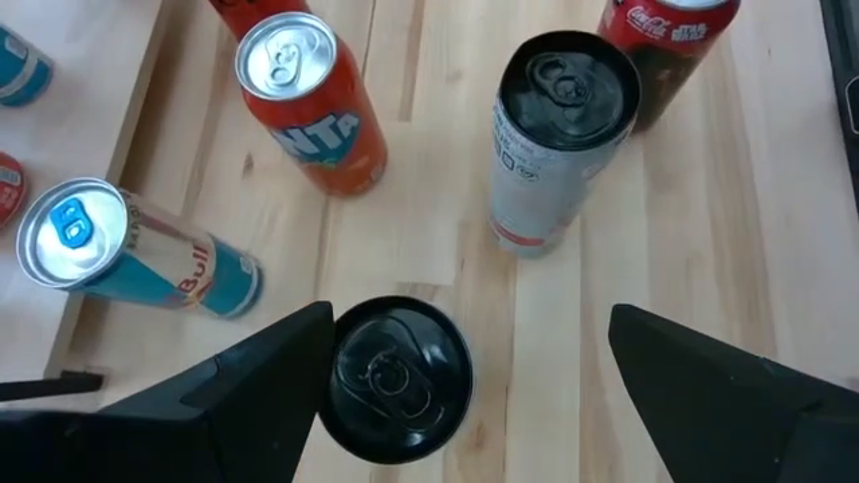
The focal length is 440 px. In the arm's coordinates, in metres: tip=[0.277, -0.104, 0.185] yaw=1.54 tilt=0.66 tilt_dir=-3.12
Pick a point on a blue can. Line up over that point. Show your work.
Blue can: pixel (105, 247)
Spot straight below the gripper: (469, 338)
Gap right in the image ≈ -0.157 m
Gap up in the image ≈ 0.043 m
Image right, in the arm's axes = (cos(yaw), sin(yaw)) = (cos(1.54), sin(1.54)) = (0.031, 1.000)
Image up, in the arm's axes = (-sin(yaw), cos(yaw)) = (-1.000, 0.031)
Move = gap right × image right + gap up × image up = -0.157 × (0.031, 1.000) + 0.043 × (-1.000, 0.031) = (-0.048, -0.156) m
Goal = tip + move = (0.277, -0.104) + (-0.048, -0.156) = (0.229, -0.260) m
Distance to move = √((-0.048)² + (-0.156)²) = 0.163 m
Already lined up (within 0.02 m)? 0.163 ≥ 0.02, so no
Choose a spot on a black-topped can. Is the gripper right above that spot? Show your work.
Black-topped can: pixel (568, 99)
Spot straight below the gripper: (469, 338)
Gap right in the image ≈ 0.041 m
Gap up in the image ≈ 0.090 m
Image right, in the arm's axes = (cos(yaw), sin(yaw)) = (cos(1.54), sin(1.54)) = (0.031, 1.000)
Image up, in the arm's axes = (-sin(yaw), cos(yaw)) = (-1.000, 0.031)
Move = gap right × image right + gap up × image up = 0.041 × (0.031, 1.000) + 0.090 × (-1.000, 0.031) = (-0.089, 0.044) m
Goal = tip + move = (0.277, -0.104) + (-0.089, 0.044) = (0.188, -0.060) m
Distance to move = √((-0.089)² + 0.044²) = 0.099 m
Lined up (within 0.02 m)? 0.099 ≥ 0.02, so no
